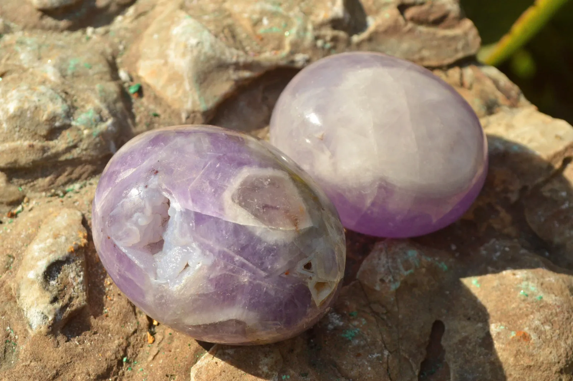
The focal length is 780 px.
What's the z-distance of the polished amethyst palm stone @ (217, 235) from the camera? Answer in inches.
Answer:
6.6 in
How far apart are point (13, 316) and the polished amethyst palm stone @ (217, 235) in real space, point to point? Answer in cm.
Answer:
5.8 cm
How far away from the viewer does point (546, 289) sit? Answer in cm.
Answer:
20.3 cm
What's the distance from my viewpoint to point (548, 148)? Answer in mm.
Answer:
235 mm
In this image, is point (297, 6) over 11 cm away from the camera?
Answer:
Yes
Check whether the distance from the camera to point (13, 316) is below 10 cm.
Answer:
No
